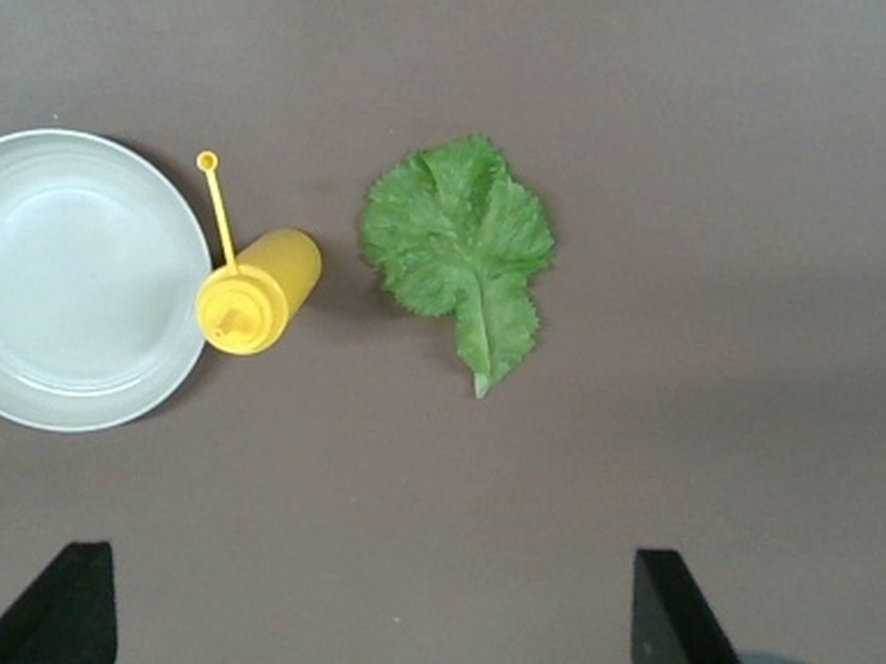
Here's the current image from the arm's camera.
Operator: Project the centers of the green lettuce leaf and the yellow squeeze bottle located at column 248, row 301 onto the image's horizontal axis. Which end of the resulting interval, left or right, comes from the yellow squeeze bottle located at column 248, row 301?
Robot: left
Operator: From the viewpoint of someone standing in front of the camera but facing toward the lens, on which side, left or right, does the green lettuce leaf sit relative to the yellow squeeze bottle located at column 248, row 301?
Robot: left
